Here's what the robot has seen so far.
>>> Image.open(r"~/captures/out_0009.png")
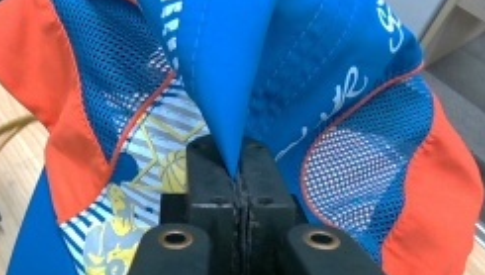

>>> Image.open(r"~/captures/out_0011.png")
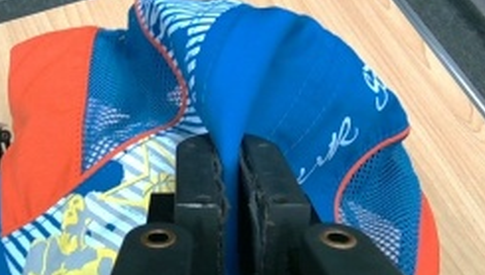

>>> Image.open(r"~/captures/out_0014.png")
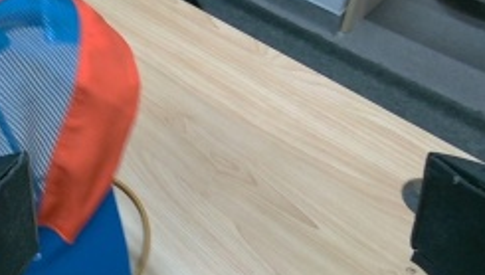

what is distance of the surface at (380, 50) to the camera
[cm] Roughly 160.2cm.
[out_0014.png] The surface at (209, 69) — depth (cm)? Roughly 54.7cm from the viewpoint.
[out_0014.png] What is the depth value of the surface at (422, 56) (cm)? Roughly 159.8cm.
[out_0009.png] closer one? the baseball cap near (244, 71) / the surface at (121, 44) I'd say the baseball cap near (244, 71).
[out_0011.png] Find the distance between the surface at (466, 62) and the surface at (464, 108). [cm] Looks like 96.2cm.
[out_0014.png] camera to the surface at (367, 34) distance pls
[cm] 165.5cm.
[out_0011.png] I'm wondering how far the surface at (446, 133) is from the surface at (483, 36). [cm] About 109.4cm.
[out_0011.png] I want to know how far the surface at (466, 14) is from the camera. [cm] It's about 141.2cm away.
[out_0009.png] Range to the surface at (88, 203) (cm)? The camera is 13.2cm from the surface at (88, 203).
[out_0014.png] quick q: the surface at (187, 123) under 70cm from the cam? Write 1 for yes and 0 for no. 1
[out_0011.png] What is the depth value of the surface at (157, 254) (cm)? It's roughly 6.4cm from the lens.
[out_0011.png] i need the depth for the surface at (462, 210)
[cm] I'd say 42.8cm.
